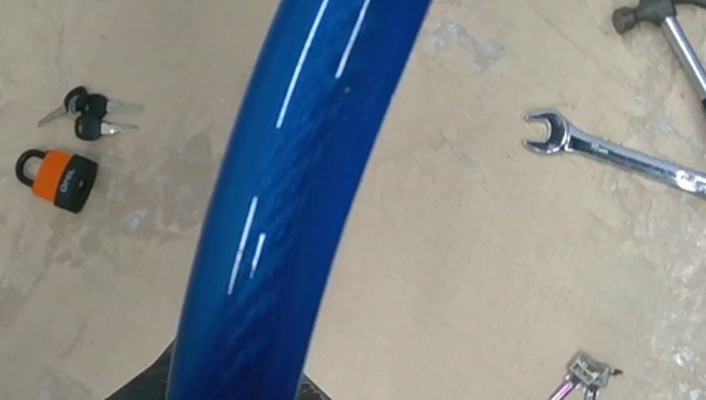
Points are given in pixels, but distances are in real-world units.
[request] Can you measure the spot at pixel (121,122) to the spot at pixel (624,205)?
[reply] 15.6 inches
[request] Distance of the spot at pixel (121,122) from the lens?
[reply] 20.6 inches
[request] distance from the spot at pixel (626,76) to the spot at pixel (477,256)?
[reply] 6.8 inches
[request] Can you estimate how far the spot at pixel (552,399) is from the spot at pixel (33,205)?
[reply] 17.1 inches
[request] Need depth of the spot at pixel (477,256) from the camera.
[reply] 18.9 inches
